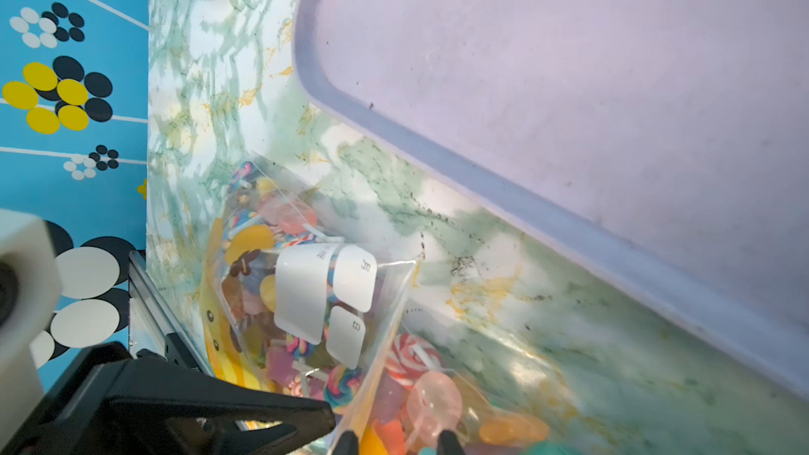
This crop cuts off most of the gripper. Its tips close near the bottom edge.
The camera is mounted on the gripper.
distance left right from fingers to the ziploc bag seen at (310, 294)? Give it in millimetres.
38 mm left
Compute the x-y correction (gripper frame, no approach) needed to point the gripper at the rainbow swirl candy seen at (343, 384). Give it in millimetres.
21 mm left; 31 mm down
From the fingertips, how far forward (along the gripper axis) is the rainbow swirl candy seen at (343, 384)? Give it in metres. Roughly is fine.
0.05 m
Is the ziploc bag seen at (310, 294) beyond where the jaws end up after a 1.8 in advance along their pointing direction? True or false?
true
